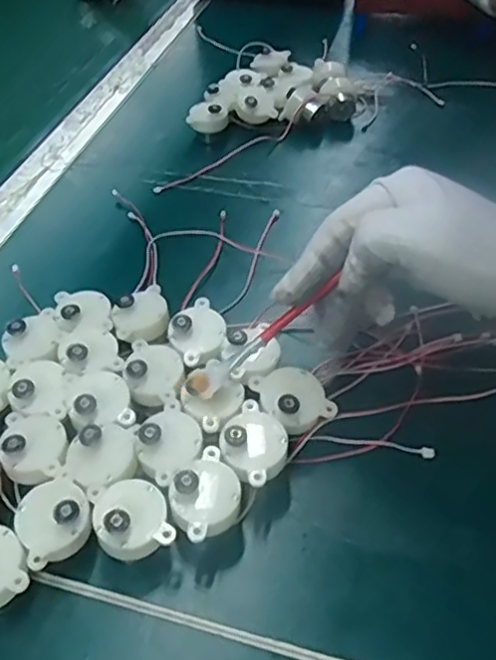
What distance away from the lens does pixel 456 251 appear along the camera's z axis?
29.0cm

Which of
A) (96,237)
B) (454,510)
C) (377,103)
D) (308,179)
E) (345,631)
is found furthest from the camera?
(377,103)

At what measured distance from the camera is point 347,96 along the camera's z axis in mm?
557

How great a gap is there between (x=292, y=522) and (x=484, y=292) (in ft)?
0.460

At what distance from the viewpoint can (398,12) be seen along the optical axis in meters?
0.675

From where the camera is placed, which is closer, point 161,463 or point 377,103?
point 161,463

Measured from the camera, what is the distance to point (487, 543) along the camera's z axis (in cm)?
31.2

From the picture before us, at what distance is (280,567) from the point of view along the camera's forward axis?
0.311 m

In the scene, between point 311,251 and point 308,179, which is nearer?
point 311,251

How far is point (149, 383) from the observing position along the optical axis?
0.346 meters

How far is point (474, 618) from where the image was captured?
293mm

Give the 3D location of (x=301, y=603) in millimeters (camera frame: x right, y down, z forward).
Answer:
(23, 117, 299)

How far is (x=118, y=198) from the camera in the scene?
497 mm

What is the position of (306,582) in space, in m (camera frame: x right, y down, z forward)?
(0.025, 0.111, 0.305)

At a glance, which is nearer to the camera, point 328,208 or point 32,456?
point 32,456

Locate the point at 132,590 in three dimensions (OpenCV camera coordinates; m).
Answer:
(-0.051, 0.114, 0.302)

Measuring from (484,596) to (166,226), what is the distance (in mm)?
295

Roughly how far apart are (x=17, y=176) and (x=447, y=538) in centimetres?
41.2

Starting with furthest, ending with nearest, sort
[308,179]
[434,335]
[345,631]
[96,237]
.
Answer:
1. [308,179]
2. [96,237]
3. [434,335]
4. [345,631]

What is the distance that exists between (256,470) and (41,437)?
106 mm

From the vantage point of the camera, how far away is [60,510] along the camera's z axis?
292 mm

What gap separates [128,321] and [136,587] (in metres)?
0.140

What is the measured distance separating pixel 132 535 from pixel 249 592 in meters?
0.058
